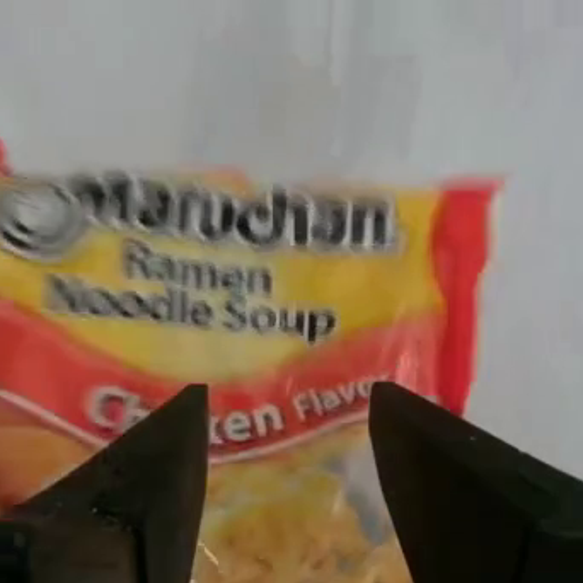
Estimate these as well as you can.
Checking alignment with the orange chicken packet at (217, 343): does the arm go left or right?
left

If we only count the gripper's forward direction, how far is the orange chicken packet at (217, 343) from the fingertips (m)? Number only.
0.033

